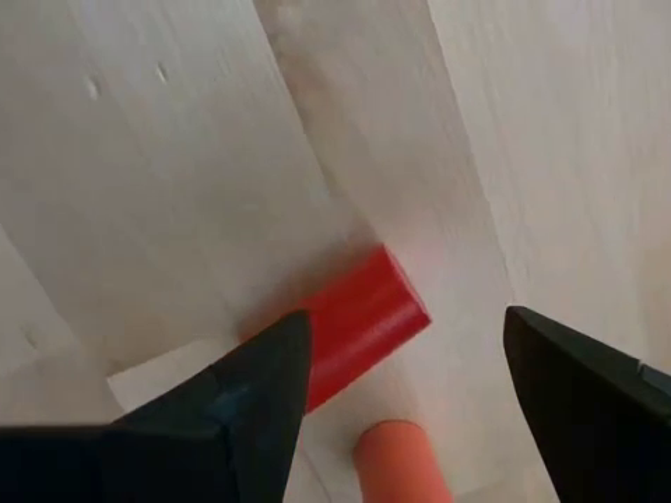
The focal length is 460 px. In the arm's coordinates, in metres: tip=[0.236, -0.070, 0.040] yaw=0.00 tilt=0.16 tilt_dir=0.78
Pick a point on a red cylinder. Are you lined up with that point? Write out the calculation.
Red cylinder: pixel (344, 329)
Spot straight below the gripper: (387, 295)
Error right in the picture ≈ -0.012 m
Error up in the picture ≈ -0.009 m
Picture right, in the arm's axes = (cos(yaw), sin(yaw)) = (cos(0.00), sin(0.00)) = (1.000, 0.000)
Picture up, in the arm's axes = (-sin(yaw), cos(yaw)) = (0.000, 1.000)
Move = error right × picture right + error up × picture up = -0.012 × (1.000, 0.000) + (-0.009) × (0.000, 1.000) = (-0.012, -0.009) m
Goal = tip + move = (0.236, -0.070) + (-0.012, -0.009) = (0.224, -0.079) m
Length of the move = √((-0.012)² + (-0.009)²) = 0.015 m
Lined up (within 0.02 m)? 0.015 < 0.02, so yes
